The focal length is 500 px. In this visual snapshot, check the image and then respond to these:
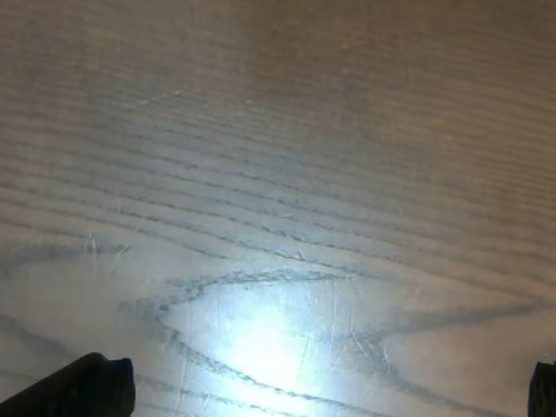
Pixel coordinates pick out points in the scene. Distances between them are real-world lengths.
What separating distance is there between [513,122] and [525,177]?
2.9 centimetres

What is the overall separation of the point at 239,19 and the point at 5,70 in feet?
0.330

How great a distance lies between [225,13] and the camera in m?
0.216

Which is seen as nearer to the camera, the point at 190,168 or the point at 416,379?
the point at 190,168

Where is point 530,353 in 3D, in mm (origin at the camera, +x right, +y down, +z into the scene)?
(141, 81, 264)

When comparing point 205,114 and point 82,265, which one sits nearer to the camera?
point 205,114

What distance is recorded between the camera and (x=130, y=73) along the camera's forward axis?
22.3 cm

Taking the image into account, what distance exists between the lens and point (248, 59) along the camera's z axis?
0.726 feet

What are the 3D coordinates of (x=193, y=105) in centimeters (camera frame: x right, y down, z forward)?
(-3.7, -4.6, 22.7)

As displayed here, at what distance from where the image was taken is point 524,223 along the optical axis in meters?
0.243

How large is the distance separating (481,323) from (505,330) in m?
0.015

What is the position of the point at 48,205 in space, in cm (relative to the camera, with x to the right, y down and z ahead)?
(-10.3, -0.1, 24.1)

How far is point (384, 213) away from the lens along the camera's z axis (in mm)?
241

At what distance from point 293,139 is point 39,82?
0.363 feet

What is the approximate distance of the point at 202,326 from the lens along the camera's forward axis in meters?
0.259

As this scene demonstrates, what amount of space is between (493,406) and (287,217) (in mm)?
165

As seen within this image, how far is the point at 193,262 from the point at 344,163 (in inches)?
3.42

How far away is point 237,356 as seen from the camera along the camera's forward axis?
0.865ft

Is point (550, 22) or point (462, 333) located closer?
point (550, 22)

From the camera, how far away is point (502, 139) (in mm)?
231

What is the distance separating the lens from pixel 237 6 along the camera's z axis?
215mm
